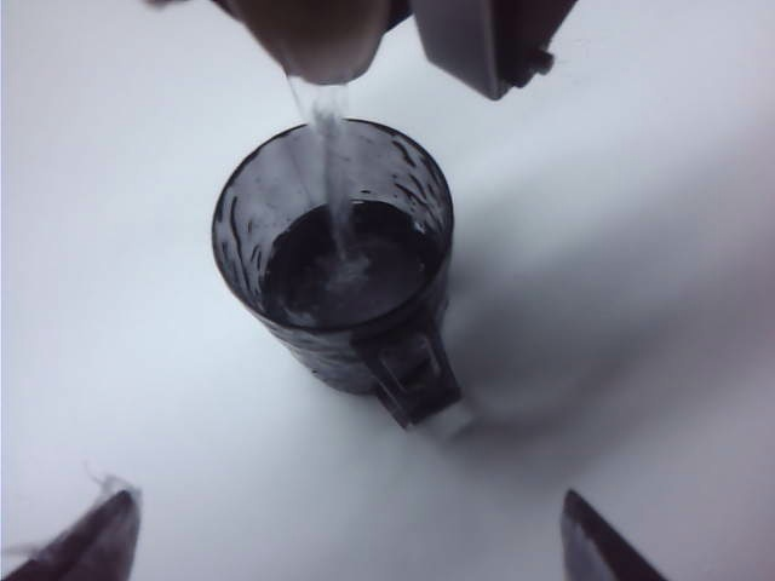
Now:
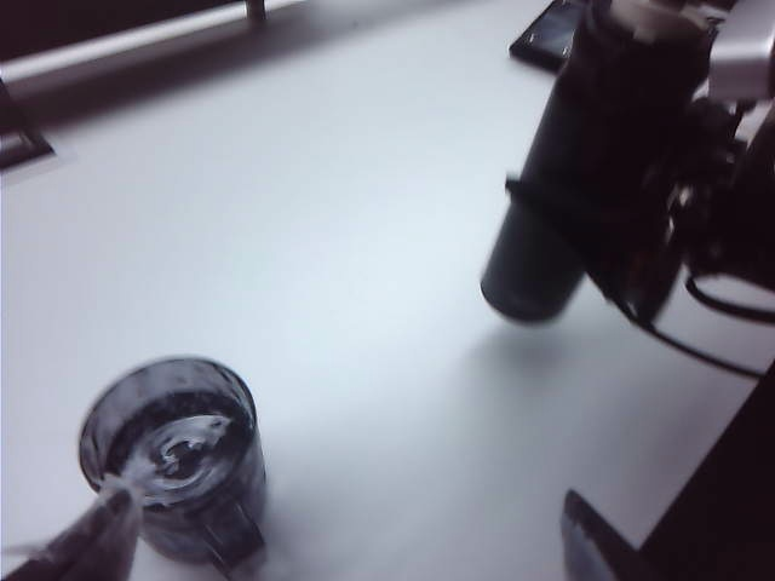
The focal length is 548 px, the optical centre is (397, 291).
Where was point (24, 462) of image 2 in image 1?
[169, 255]
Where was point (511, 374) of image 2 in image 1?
out of view
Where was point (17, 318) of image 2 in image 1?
[156, 88]
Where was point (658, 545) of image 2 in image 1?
out of view
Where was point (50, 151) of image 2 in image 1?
out of view
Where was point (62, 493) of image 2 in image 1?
[210, 294]
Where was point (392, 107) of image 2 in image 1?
out of view
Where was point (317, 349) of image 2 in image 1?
[516, 144]
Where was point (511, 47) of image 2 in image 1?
out of view
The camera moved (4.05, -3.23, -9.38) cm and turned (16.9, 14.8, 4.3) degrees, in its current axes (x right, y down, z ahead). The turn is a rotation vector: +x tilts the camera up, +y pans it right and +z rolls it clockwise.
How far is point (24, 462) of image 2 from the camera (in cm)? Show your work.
Match in image 1: (169, 255)
Lens distortion: small
Corrected for the turn = (169, 255) rotated by (-16.9, -14.8, -4.3) degrees = (-30, 455)
Parallax in x = -30 − 24 = -54 px
Pixels from centre = -30 − 397 = -427 px
Depth = (focal length × move right − pixels from centre × move ahead) ÷ parallax = (548 × 4.05 − (-427) × (-9.38)) ÷ (-54) = (2219.4 − 4005.26) ÷ (-54) = -1785.86 ÷ (-54) = 33.1 cm
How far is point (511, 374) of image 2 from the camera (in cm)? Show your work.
Match in image 1: out of view, so can't triangulate
Estimated depth ≈ 40.7 cm
